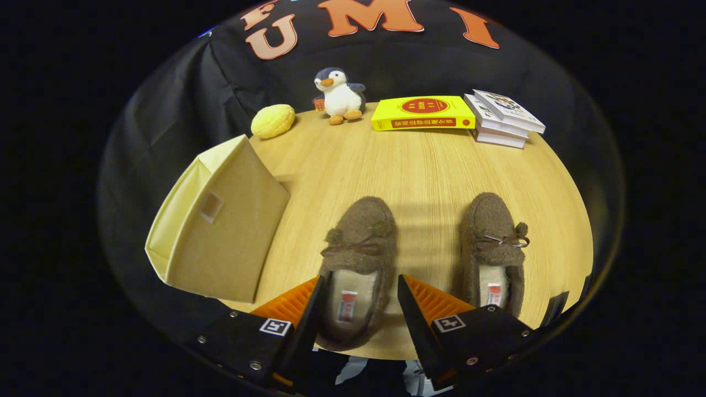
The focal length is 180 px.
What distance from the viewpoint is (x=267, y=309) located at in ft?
0.275

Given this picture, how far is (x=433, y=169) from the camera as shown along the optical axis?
324mm

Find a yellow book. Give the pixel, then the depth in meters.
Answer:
(423, 113), 0.366 meters

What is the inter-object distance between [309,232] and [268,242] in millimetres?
83

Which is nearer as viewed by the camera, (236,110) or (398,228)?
(398,228)

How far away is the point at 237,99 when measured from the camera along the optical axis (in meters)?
0.649

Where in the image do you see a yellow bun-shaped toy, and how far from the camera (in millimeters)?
(272,120), 490 millimeters

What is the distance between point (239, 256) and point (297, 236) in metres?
0.115

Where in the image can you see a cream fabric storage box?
(220, 226)

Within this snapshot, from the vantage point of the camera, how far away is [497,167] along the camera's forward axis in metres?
0.292

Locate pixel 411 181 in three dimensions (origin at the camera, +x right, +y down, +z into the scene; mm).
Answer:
(97, -52, 321)

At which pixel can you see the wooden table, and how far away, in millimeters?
(419, 165), 337 millimeters

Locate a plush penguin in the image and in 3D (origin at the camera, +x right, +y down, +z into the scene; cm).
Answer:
[339,96], at (-5.6, -37.0, 44.2)

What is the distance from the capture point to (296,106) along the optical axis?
0.750 meters

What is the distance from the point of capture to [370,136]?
427 millimetres

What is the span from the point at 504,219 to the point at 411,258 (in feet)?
0.473

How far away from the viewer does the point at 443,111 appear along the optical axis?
13.78 inches

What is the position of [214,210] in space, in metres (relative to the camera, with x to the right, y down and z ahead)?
(-0.187, 0.008, 0.181)

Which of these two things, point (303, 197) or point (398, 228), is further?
point (303, 197)

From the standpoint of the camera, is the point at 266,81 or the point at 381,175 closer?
the point at 381,175

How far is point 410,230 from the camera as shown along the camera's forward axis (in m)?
0.269

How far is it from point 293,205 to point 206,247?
0.207 m
